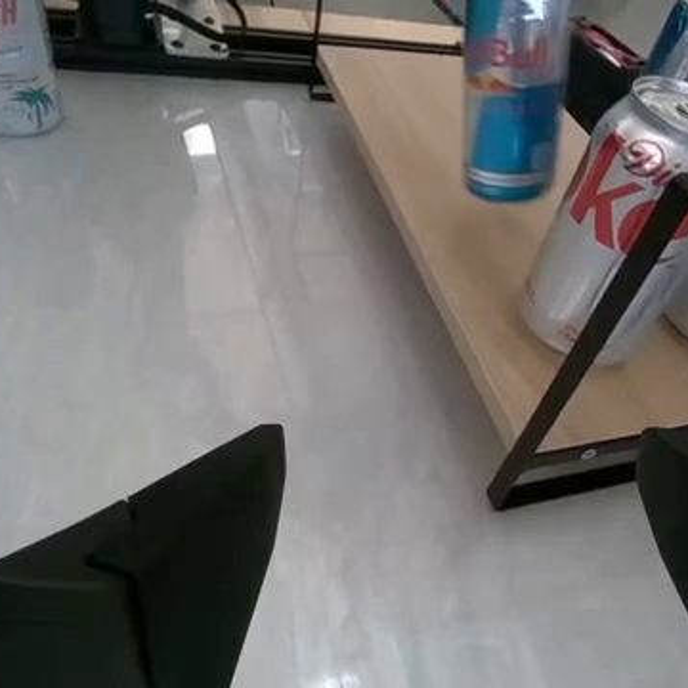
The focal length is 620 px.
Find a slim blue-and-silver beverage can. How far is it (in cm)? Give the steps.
Pixel: (513, 100)
Endpoints: (465, 101), (562, 101)
Apparent span = 562 - 465 = 97 px
True span: about 5.2 cm
Distance = focal length * true span / apparent span = 620 * 5.2 / 97 = 33.2 cm
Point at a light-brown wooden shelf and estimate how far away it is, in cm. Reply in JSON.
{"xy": [429, 230], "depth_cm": 37.5}
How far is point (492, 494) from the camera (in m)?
0.305
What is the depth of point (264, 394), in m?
0.326
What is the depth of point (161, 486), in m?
0.079
